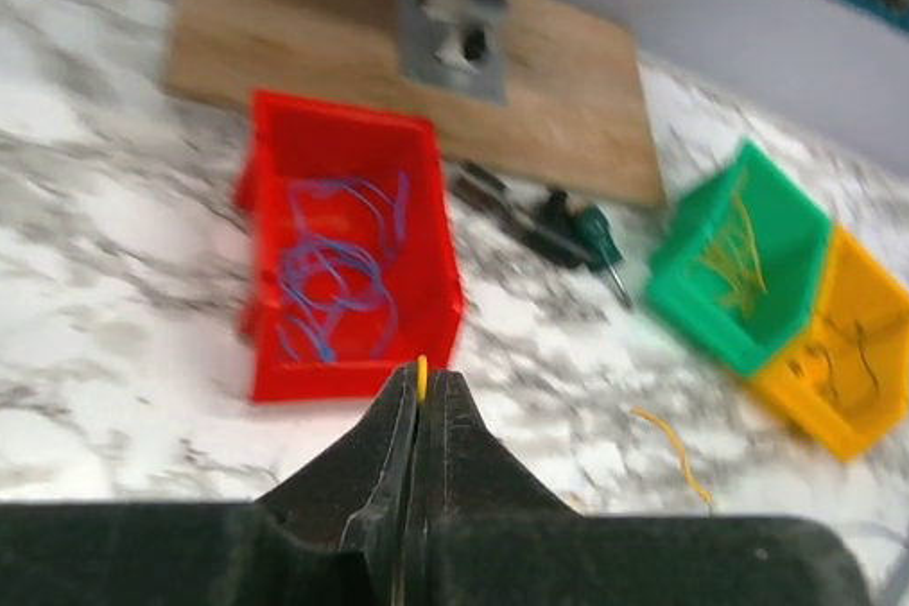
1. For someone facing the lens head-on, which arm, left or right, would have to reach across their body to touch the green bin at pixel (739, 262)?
Right
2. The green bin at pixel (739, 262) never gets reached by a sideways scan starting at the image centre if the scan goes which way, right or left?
Left
